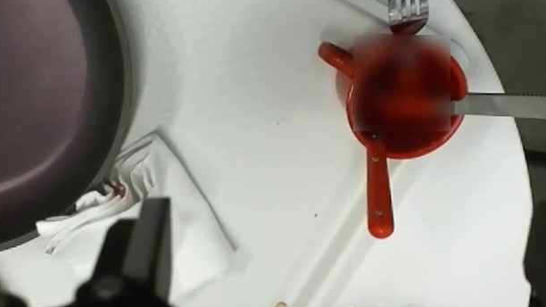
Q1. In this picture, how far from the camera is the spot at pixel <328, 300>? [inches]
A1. ~24.3 in

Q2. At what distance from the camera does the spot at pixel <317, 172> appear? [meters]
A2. ~0.595 m

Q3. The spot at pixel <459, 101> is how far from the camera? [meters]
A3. ~0.500 m

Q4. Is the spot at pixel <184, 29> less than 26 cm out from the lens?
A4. no

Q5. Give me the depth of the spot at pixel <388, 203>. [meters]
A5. ~0.448 m

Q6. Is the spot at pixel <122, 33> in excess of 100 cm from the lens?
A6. no

